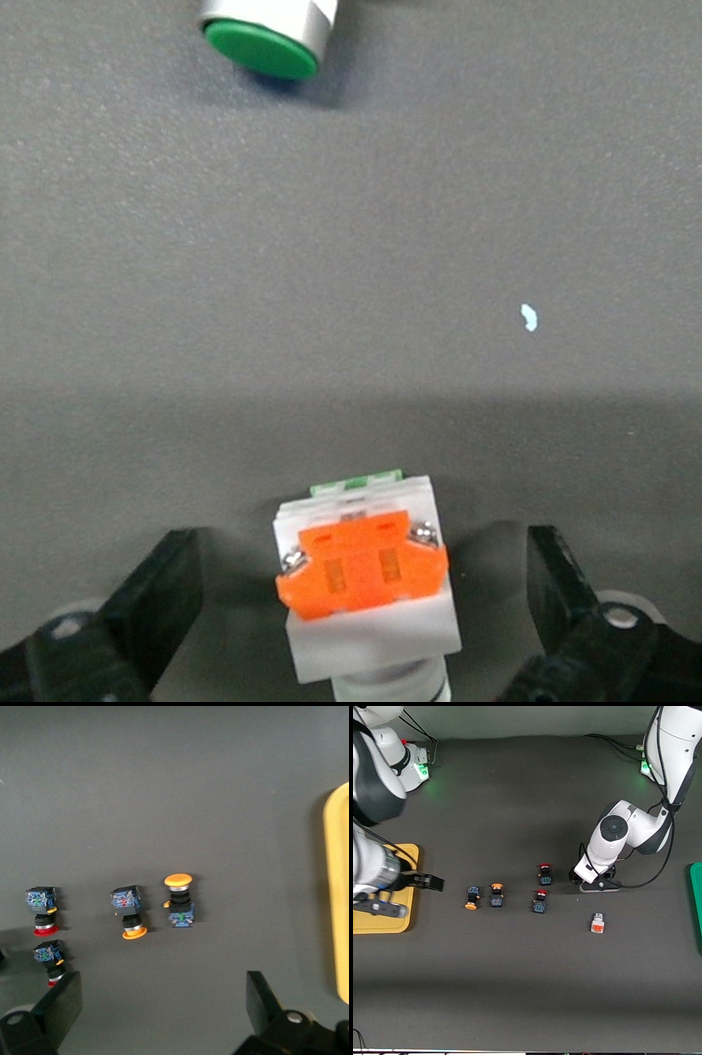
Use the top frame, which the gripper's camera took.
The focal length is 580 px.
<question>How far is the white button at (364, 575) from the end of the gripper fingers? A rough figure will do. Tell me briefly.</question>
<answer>The white button at (364, 575) is 41 mm away.</answer>
